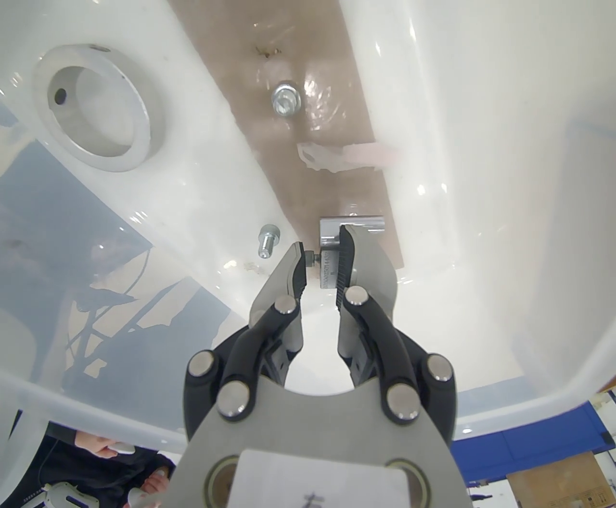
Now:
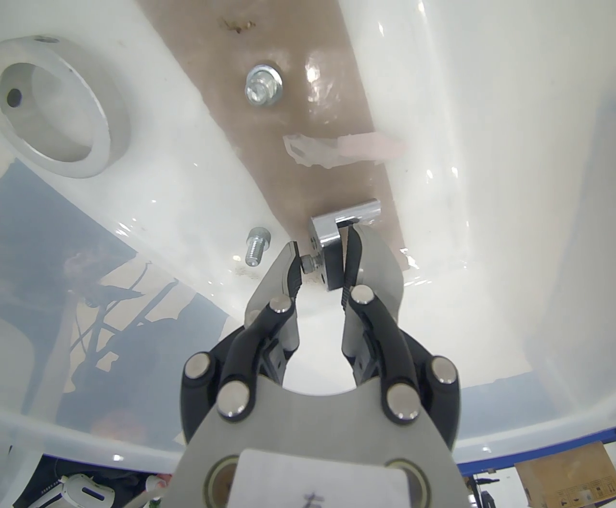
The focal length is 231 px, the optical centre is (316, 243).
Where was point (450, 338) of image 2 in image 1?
[441, 339]
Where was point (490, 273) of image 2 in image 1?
[476, 273]
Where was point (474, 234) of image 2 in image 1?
[460, 235]
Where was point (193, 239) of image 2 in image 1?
[208, 234]
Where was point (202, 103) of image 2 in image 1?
[230, 113]
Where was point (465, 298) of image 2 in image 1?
[454, 297]
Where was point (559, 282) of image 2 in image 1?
[540, 283]
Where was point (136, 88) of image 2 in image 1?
[174, 97]
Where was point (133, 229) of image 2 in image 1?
[153, 223]
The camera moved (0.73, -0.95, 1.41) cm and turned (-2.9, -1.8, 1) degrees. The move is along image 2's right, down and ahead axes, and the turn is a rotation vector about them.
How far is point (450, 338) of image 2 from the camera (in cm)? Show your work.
Match in image 1: (441, 339)
Lens distortion: small
Without the rotation = (441, 339) rotated by (2.9, 1.8, -1) degrees = (450, 325)
Parallax in y = 325 − 338 = -13 px
Pixels from centre = 325 − 243 = 82 px
Depth = (focal length × move down − pixels from centre × move ahead) / parallax = (231 × (-0.95) − 82 × 1.41) / (-13) = (-219.45 − 115.62) / (-13) = -335.07 / (-13) = 25.8 cm
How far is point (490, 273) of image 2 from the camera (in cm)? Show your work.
Match in image 1: (476, 273)
Lens distortion: small
Without the rotation = (476, 273) rotated by (2.9, 1.8, -1) degrees = (487, 259)
Parallax in y = 259 − 273 = -14 px
Pixels from centre = 259 − 243 = 16 px
Depth = (focal length × move down − pixels from centre × move ahead) / parallax = (231 × (-0.95) − 16 × 1.41) / (-14) = (-219.45 − 22.56) / (-14) = -242.01 / (-14) = 17.3 cm
